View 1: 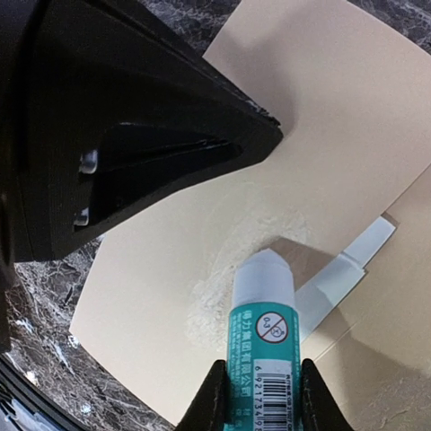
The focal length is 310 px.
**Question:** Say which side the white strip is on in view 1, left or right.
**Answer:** Right.

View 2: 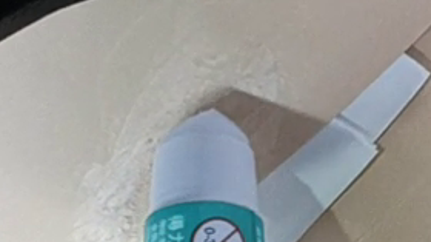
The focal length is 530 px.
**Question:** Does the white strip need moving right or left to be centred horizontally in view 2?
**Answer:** Left.

